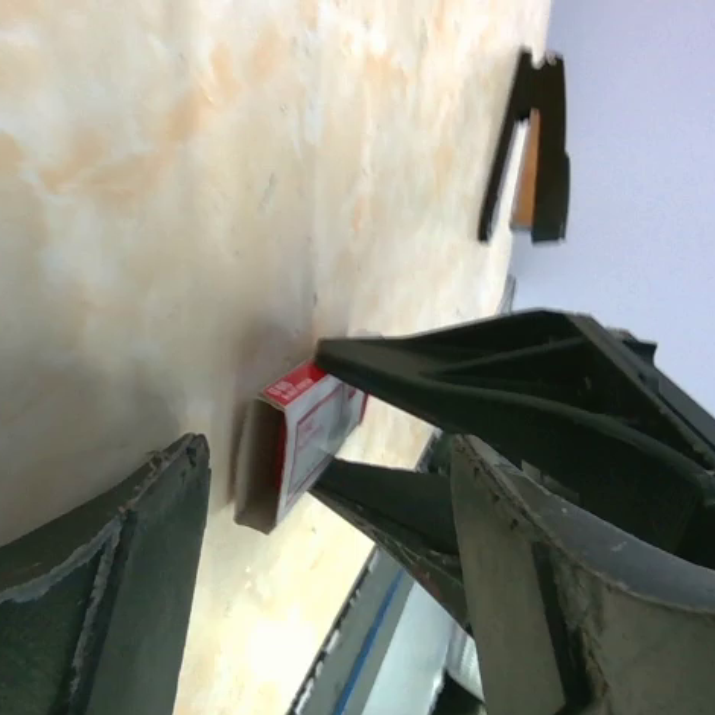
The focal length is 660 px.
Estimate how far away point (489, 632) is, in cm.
11.6
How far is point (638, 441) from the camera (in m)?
0.140
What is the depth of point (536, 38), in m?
0.571
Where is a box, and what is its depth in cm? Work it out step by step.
Position in the image: (306, 411)
Opposite edges: (236, 506), (332, 375)
Apparent span = √((332 − 236)² + (506 − 375)²) = 162 px
Actual span ≈ 4.8 cm
Depth = focal length × actual span / apparent span = 660 × 4.8 / 162 = 19.6 cm
